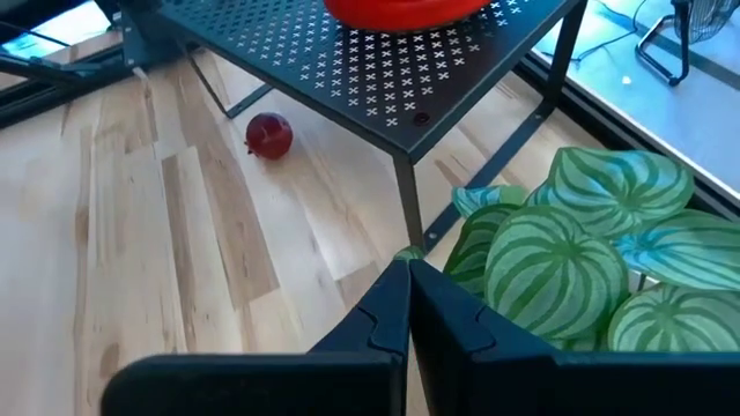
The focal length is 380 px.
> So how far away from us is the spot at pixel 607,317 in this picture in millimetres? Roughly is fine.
About 150 millimetres
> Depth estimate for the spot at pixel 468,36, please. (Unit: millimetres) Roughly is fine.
About 250 millimetres
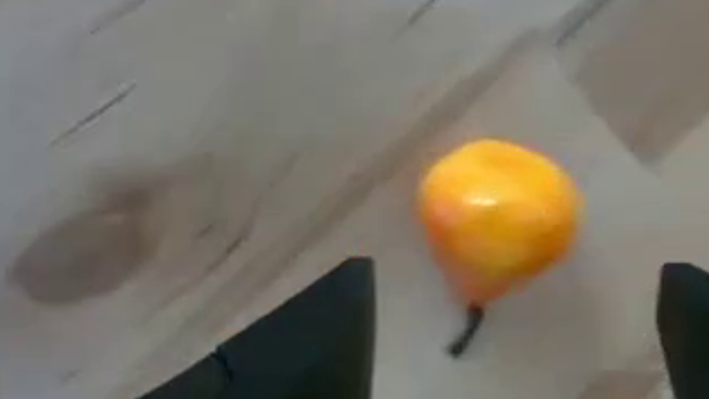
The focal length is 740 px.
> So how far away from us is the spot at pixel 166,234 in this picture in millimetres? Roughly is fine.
About 158 millimetres
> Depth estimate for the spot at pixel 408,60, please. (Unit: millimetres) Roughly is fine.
About 156 millimetres
